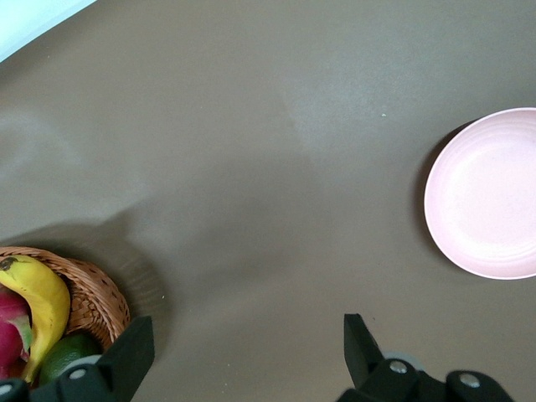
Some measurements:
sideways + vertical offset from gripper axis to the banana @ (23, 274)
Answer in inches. Left by 9.6 inches, then down by 1.4 inches.
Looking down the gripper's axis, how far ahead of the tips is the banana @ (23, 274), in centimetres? About 16.9 centimetres.
